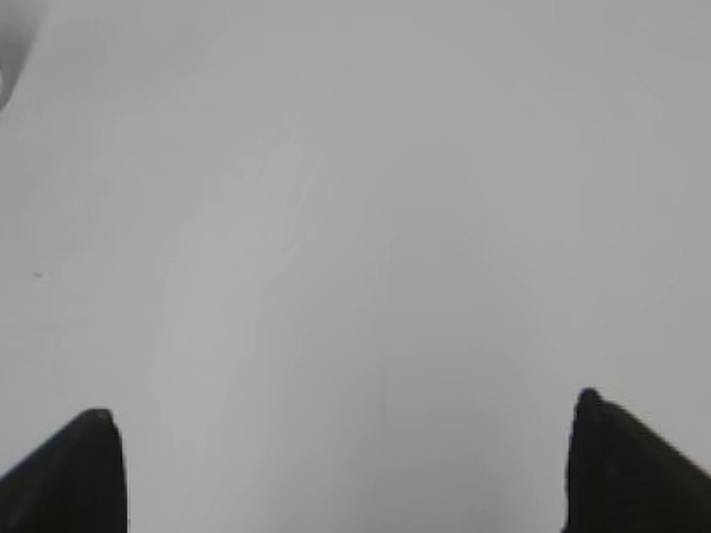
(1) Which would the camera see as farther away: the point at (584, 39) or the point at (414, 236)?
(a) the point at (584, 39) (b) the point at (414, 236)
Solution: a
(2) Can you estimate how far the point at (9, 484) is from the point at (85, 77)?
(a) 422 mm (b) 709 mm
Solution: a
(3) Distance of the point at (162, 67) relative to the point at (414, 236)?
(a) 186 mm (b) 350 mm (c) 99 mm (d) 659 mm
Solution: a
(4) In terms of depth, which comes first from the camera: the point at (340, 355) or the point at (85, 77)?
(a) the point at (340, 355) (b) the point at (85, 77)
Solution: a
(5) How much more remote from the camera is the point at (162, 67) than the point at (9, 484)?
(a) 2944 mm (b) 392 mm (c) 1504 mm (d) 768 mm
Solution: b
